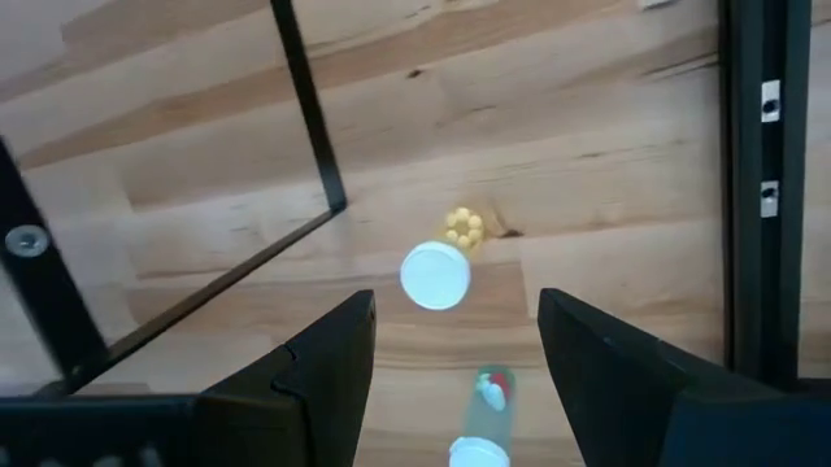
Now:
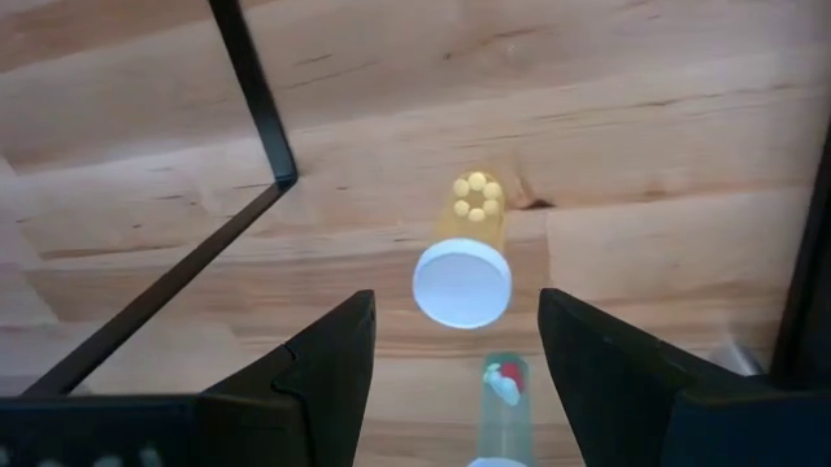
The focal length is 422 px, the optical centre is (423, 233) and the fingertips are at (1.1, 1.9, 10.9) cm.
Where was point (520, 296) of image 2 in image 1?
[504, 312]
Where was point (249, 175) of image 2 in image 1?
[301, 211]
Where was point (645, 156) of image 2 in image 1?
[588, 194]
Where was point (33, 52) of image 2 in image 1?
[164, 125]
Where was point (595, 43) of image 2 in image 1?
[541, 113]
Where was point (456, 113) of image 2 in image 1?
[447, 164]
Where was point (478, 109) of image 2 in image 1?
[462, 161]
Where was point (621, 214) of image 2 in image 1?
[575, 241]
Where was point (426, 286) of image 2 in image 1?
[411, 274]
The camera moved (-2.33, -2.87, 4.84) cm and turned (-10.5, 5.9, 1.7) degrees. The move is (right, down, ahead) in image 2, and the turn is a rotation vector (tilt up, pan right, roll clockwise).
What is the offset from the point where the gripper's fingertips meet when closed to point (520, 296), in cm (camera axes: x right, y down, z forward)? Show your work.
Same point in image 1: (504, 312)
Lens distortion: small
Without the rotation = (504, 312) rotated by (10.5, -5.9, -1.7) degrees = (460, 231)
Disparity in y = 231 - 296 = -65 px
Pixels from centre = 231 - 233 = -2 px
Depth = (focal length * move down - pixels from centre * move ahead) / disparity = (422 * (-2.87) - (-2) * 4.84) / (-65) = (-1211.14 - (-9.68)) / (-65) = -1201.46 / (-65) = 18.5 cm
Right of the camera = (x - centre x) * depth / focal length = (520 - 423) * 18.5 / 422 = 4.3 cm
Down from the camera = (y - centre y) * depth / focal length = (296 - 233) * 18.5 / 422 = 2.8 cm
From the fingertips = (right, down, depth) - fingertips = (4.3, 2.8, 18.5) - (1.1, 1.9, 10.9) = (3.2, 0.9, 7.6) cm
Would closing now pinch that exact spot? no
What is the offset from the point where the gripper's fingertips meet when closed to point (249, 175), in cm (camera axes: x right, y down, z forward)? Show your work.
Same point in image 1: (301, 211)
Lens distortion: small
Without the rotation = (301, 211) rotated by (10.5, -5.9, -1.7) degrees = (246, 134)
Disparity in y = 134 - 175 = -41 px
Pixels from centre = 134 - 233 = -99 px
Depth = (focal length * move down - pixels from centre * move ahead) / disparity = (422 * (-2.87) - (-99) * 4.84) / (-41) = (-1211.14 - (-479.16)) / (-41) = -731.98 / (-41) = 17.9 cm
Right of the camera = (x - centre x) * depth / focal length = (249 - 423) * 17.9 / 422 = -7.4 cm
Down from the camera = (y - centre y) * depth / focal length = (175 - 233) * 17.9 / 422 = -2.5 cm
From the fingertips = (right, down, depth) - fingertips = (-7.4, -2.5, 17.9) - (1.1, 1.9, 10.9) = (-8.5, -4.4, 7.0) cm
Would closing now pinch that exact spot? no
